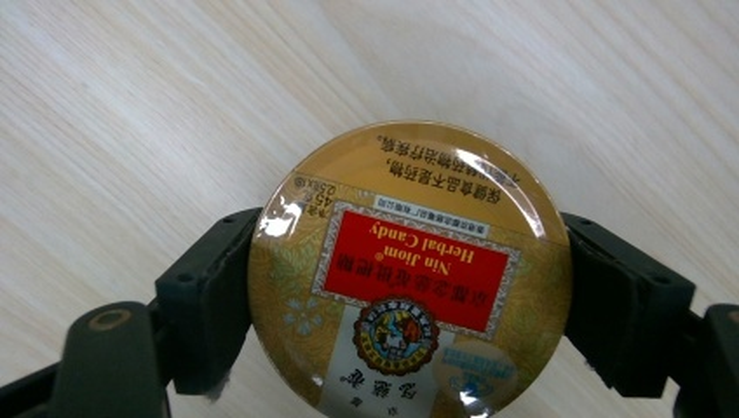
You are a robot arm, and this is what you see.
Please tell me the depth of the surface at (513, 223) as seen from the camera. Report lengths in inches. Just the number. Answer: 2.8
Using depth, how far is the surface at (447, 33) from the surface at (65, 180)? Report lengths in inches. Just the number. Answer: 5.7
Give the depth of the surface at (65, 180) relative to the camera. Report lengths in inches. Just the number. Answer: 5.3
Tell me if the surface at (447, 33) is farther away than the surface at (528, 194). Yes or no? Answer: yes
The surface at (140, 249) is it farther from camera than the surface at (440, 382)? Yes or no? Answer: yes
please estimate depth for the surface at (572, 373)
Report lengths in inches. Just the number. Answer: 5.9
